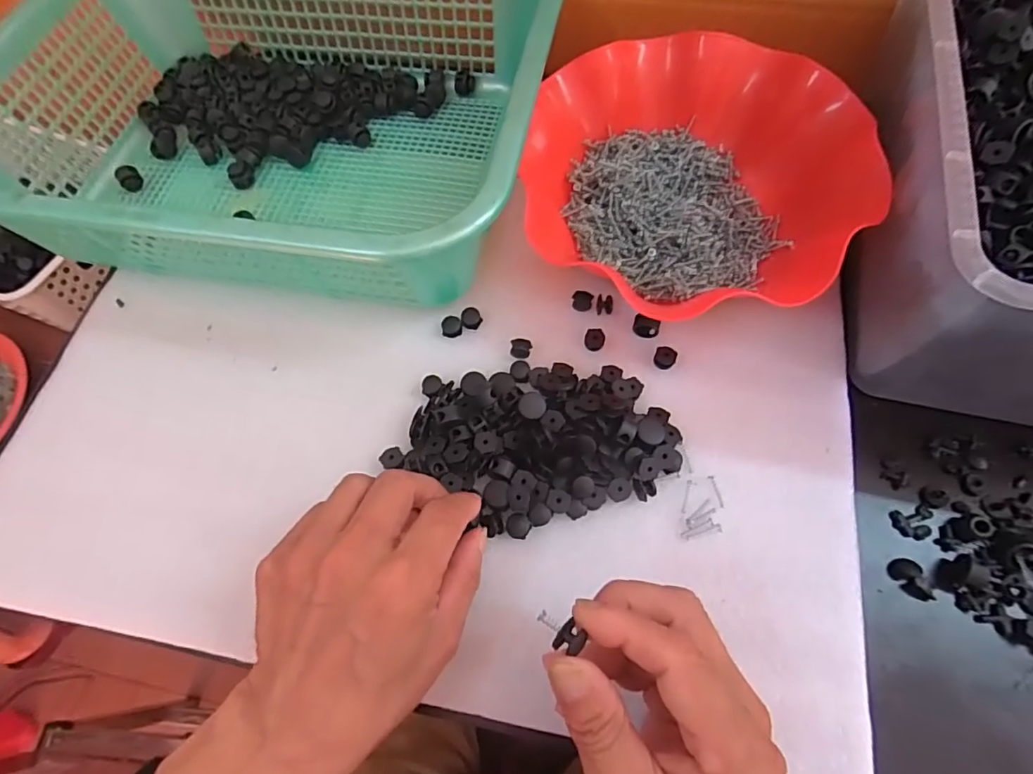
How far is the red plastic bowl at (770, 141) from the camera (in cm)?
35.8
